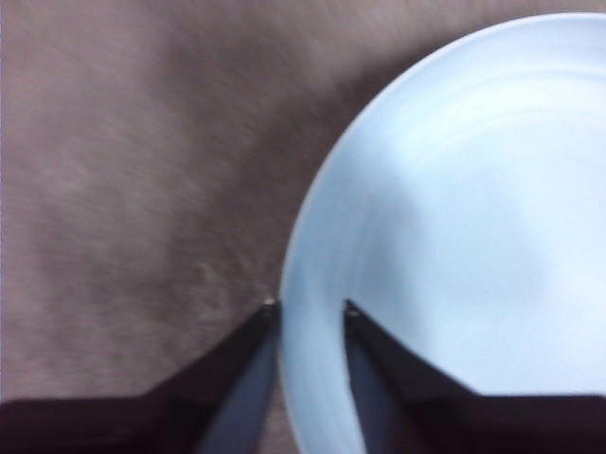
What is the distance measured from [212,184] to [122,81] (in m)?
0.063

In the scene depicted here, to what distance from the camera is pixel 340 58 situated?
0.629ft

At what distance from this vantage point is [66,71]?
0.639 ft

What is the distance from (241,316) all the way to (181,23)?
135mm

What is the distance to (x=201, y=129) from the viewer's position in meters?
0.189

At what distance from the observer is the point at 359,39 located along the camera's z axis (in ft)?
0.632

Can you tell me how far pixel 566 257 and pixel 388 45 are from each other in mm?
117

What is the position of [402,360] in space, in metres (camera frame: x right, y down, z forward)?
(0.020, 0.029, 0.092)

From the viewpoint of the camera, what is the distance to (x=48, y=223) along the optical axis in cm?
18.6

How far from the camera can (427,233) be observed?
0.174m

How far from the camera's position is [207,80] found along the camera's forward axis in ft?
0.631

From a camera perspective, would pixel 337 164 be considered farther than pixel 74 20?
No

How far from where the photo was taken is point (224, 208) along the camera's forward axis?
0.607 feet

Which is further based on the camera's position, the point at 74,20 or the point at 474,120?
the point at 74,20

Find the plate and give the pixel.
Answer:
(454, 237)

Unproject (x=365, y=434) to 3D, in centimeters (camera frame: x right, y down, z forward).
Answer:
(1.3, 5.0, 10.4)

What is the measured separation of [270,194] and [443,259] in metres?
0.077
